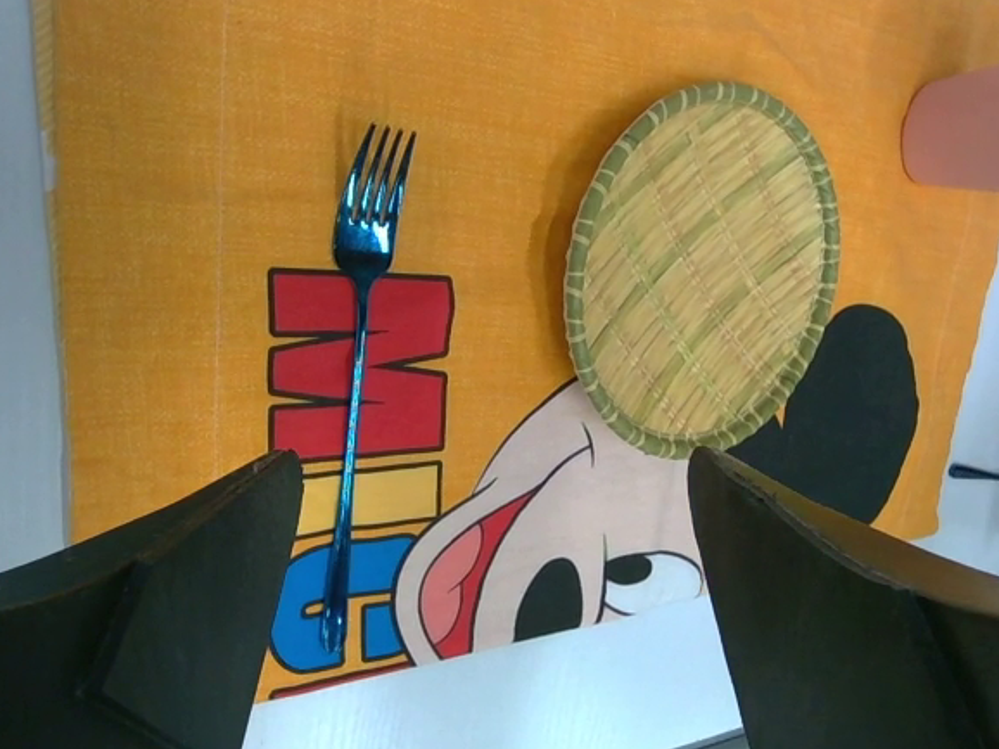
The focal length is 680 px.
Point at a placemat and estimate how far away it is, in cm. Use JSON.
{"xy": [223, 85], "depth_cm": 22.2}
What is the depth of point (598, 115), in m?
0.293
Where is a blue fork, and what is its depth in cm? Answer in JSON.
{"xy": [369, 206], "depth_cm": 25.3}
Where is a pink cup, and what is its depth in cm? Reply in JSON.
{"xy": [968, 120], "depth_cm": 36.7}
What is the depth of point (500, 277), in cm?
28.8
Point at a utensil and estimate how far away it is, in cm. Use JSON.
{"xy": [960, 473], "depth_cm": 52.2}
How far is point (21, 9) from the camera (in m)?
0.194
